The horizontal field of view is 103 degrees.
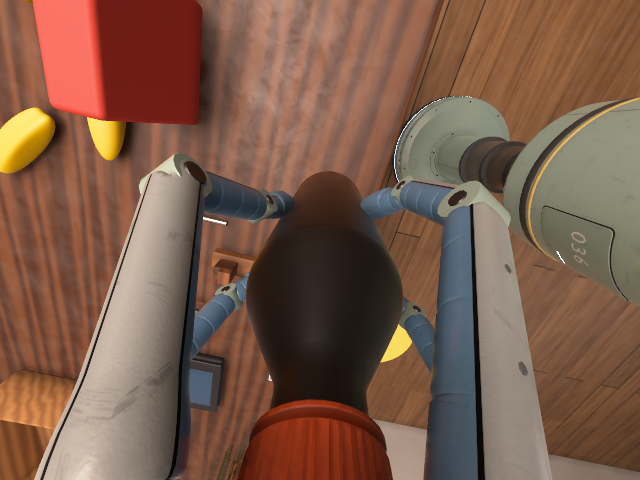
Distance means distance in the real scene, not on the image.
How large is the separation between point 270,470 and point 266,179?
504 millimetres

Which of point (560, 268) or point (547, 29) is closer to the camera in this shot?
point (547, 29)

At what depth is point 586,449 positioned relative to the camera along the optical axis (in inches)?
83.72

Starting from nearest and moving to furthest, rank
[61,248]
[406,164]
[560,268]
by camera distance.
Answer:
[61,248] → [406,164] → [560,268]

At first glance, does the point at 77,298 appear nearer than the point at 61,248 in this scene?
No

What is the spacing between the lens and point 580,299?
5.134 feet

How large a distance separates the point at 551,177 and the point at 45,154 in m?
0.933

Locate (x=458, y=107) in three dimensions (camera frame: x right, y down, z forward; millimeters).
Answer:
(520, -497, 954)

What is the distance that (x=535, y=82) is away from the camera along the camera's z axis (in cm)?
113.8

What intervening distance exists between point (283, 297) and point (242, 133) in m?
0.473

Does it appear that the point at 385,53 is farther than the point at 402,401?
No

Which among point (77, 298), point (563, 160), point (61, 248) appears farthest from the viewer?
point (77, 298)

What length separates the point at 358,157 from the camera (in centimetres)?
48.8

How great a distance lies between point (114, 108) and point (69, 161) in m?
0.358

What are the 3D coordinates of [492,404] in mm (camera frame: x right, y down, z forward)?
(24, 23, 36)

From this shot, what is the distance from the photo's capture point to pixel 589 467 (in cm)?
214.8

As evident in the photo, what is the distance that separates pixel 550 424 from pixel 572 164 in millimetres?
2707

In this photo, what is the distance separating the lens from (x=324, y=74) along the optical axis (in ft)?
1.434

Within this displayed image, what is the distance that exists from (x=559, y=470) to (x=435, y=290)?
204.2 centimetres

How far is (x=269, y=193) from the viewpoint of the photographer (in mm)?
125

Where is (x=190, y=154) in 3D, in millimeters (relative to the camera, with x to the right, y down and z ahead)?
(-254, -168, 499)

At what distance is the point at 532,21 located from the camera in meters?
1.056

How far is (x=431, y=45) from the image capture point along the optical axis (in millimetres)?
1102
